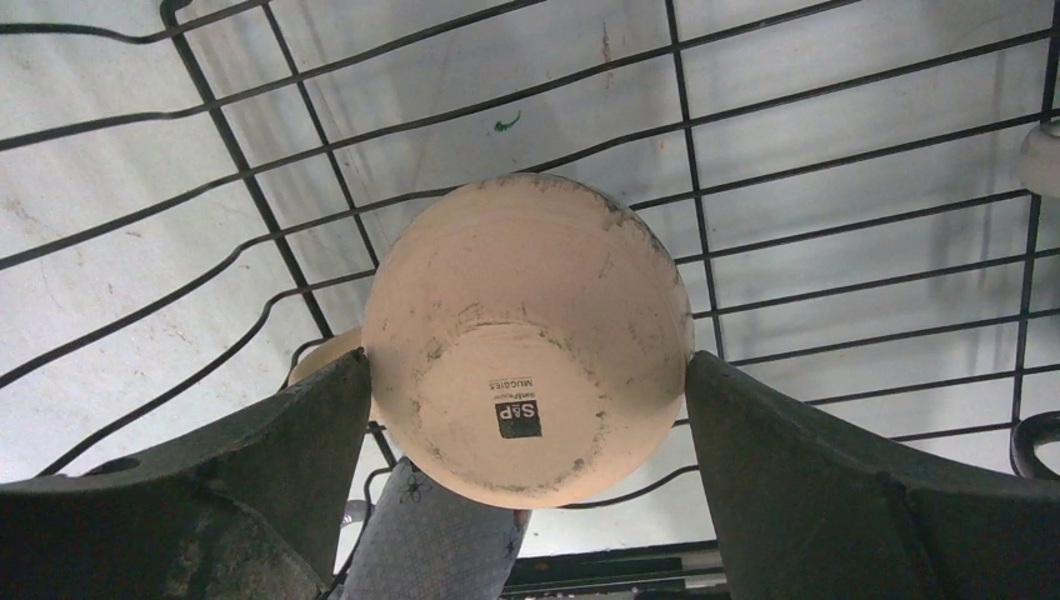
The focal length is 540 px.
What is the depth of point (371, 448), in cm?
30.0
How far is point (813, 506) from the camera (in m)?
0.080
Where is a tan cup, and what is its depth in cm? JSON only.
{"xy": [528, 315], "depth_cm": 12.4}
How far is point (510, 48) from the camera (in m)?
0.204
